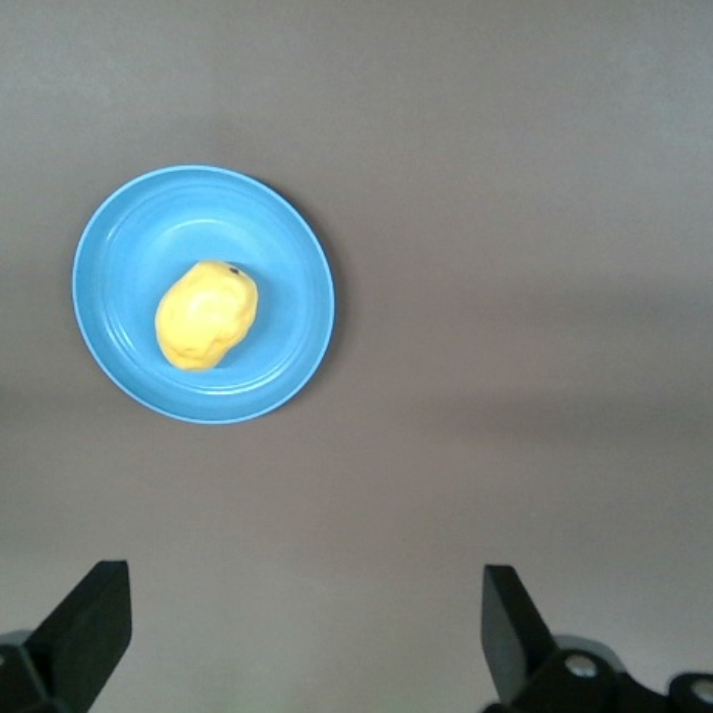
Q: Exceeds 48 cm in width: the plate at (178, 217)? Yes or no?
A: No.
